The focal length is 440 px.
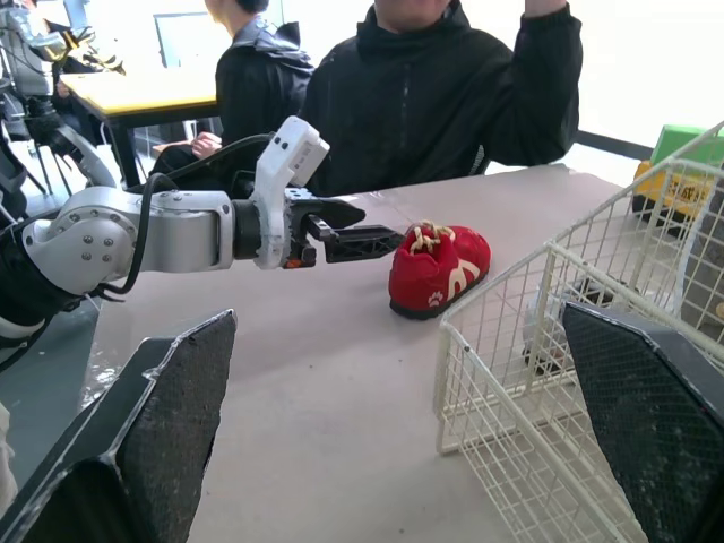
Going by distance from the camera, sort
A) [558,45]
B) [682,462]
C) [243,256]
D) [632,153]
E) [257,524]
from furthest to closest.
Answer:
[632,153] > [558,45] > [243,256] > [257,524] > [682,462]

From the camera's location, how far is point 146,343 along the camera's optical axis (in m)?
0.077

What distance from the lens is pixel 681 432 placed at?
0.064 m

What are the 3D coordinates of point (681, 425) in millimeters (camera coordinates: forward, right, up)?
(64, 47, -22)

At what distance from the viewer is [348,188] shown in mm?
883

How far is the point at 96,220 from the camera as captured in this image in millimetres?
295

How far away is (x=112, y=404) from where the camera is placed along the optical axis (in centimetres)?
6.3

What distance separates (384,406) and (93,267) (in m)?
0.227

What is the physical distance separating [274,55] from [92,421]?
105.7 centimetres

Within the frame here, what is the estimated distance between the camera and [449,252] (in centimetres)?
40.5

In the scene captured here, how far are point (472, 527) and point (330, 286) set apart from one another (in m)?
0.273

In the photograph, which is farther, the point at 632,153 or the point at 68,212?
the point at 632,153

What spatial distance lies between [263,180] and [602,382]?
305 millimetres

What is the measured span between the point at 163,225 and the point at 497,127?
673 millimetres

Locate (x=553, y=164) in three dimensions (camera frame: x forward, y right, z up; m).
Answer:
(0.830, 0.364, 0.207)

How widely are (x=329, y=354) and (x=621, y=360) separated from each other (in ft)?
1.031

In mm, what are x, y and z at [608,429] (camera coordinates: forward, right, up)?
(82, 46, -29)

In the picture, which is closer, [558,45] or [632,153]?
[558,45]

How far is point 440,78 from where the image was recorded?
2.595ft

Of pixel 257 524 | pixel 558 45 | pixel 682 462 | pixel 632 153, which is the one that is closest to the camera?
pixel 682 462

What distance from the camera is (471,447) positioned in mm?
297

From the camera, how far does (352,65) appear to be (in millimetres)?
827
